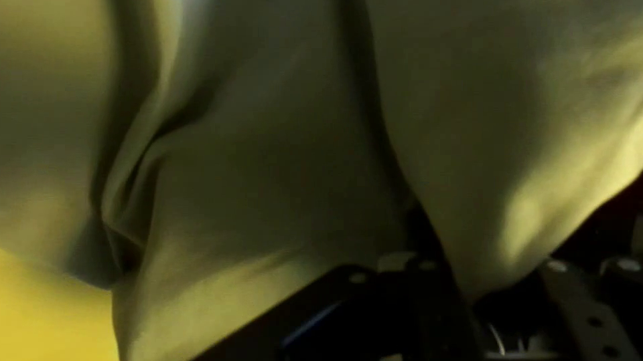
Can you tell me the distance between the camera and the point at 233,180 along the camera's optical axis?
0.152 metres

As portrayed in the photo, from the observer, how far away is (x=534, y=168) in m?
0.109

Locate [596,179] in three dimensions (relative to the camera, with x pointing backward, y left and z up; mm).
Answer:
(-109, -63, 0)

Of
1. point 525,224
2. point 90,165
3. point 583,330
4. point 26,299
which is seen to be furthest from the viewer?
point 26,299

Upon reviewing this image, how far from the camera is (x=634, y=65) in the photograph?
108 millimetres

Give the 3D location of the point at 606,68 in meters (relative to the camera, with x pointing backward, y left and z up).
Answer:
(-0.108, -0.064, 0.025)

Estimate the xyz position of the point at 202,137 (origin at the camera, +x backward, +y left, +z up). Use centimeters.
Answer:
(-15.4, 3.6, 1.3)

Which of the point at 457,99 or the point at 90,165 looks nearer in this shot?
the point at 457,99

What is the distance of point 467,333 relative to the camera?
0.299 ft

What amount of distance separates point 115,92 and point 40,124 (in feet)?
0.082

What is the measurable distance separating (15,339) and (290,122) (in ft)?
0.602

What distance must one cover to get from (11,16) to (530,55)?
5.83 inches

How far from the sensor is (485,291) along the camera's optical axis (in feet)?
0.388

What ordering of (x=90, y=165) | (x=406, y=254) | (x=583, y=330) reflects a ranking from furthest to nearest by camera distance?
(x=90, y=165) → (x=406, y=254) → (x=583, y=330)

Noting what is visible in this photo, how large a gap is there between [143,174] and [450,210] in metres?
0.097

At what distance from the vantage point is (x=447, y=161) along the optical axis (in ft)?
0.404

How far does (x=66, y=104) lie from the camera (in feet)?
0.535

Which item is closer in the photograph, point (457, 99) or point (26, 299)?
point (457, 99)

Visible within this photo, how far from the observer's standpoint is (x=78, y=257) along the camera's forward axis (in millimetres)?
179

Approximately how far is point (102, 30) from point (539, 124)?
0.133m

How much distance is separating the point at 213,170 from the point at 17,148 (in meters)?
0.065

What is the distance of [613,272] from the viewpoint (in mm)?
115

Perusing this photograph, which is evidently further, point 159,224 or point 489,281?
point 159,224
